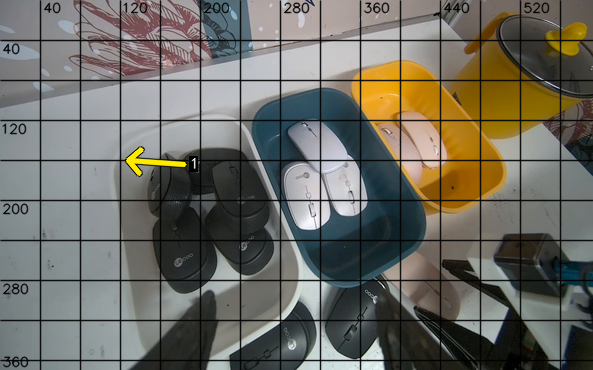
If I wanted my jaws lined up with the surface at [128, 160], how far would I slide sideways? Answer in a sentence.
Measured left/right from the fingertips, the surface at [128, 160] sits 20.1 cm left.

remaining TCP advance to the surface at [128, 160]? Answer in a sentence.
For the fingertips to be even with the surface at [128, 160], the arm must advance 17.2 cm.

